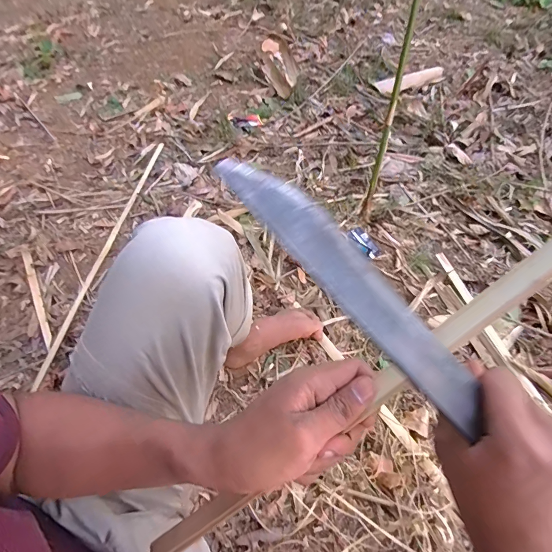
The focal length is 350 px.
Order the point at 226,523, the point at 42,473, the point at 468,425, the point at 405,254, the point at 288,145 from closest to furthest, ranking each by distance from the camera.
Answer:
the point at 468,425 < the point at 42,473 < the point at 226,523 < the point at 405,254 < the point at 288,145

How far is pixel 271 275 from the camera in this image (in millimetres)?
809

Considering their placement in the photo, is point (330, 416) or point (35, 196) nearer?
point (330, 416)

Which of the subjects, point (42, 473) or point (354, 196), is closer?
point (42, 473)

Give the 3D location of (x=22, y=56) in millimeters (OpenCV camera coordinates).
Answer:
(-1183, -1023, 1622)

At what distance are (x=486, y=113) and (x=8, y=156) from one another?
1.707 m

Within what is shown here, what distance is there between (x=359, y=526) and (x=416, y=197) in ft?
2.820

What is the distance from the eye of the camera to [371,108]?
131.2cm

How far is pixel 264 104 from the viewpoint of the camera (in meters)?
1.347

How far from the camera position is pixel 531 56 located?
1789mm

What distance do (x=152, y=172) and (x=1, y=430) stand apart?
917 mm

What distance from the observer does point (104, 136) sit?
3.926 feet

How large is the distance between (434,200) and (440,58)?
107.7cm

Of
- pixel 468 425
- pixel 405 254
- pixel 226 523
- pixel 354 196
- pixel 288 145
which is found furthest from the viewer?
pixel 288 145

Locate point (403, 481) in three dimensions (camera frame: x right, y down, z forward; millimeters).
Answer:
(215, 347, 587)

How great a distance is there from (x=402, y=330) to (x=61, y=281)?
817mm

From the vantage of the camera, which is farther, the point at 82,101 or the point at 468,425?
the point at 82,101

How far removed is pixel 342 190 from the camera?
1058 millimetres

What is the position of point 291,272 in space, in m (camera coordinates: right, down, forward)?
(0.036, -0.008, 0.814)

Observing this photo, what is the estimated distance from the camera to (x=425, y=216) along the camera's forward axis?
3.286 ft

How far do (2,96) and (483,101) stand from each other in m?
1.920

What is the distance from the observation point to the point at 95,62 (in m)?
1.550

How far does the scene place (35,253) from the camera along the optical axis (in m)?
0.828
